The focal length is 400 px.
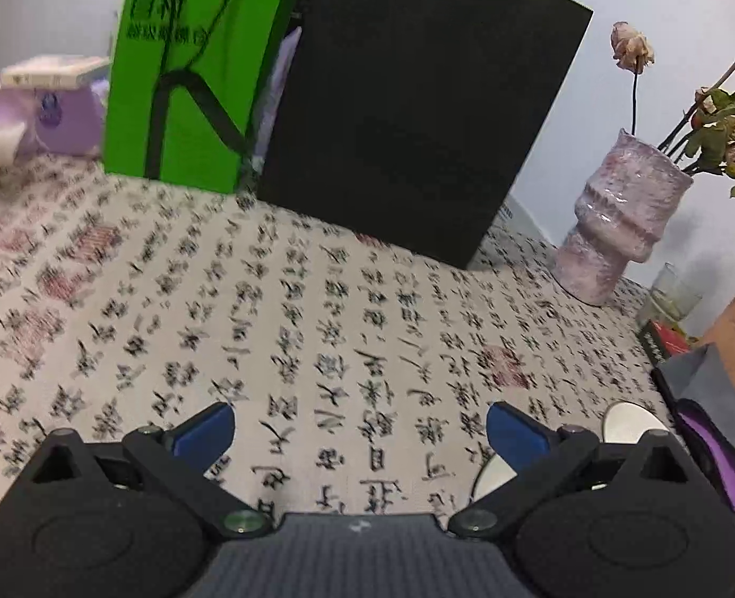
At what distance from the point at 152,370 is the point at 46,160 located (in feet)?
1.280

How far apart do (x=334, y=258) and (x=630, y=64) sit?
18.87 inches

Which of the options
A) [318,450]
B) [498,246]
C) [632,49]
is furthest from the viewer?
[498,246]

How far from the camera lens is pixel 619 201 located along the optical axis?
44.2 centimetres

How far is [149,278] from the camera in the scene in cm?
29.2

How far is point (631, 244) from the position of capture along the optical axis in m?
0.451

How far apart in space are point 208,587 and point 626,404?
33.2 cm

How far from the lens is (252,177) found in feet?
1.559

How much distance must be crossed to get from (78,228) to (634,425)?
538mm

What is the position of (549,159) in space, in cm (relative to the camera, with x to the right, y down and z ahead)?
(66.7, -51.4, 128.2)

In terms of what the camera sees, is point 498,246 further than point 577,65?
No

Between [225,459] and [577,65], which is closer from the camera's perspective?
[225,459]

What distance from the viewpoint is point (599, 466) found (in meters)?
0.080

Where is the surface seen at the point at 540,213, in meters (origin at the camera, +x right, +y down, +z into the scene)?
(0.610, -0.304, 1.285)

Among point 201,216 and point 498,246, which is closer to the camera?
point 201,216

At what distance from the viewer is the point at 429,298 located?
0.398 metres

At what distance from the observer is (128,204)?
351 mm

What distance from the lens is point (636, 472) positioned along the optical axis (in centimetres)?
6.4

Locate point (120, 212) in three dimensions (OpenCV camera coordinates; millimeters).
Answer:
(-250, -89, 339)

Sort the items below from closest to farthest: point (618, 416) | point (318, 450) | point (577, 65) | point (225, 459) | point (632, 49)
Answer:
point (225, 459) < point (318, 450) < point (618, 416) < point (632, 49) < point (577, 65)

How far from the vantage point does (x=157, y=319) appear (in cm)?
26.4

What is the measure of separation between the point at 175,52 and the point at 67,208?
19.7 cm

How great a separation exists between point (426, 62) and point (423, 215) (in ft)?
0.550
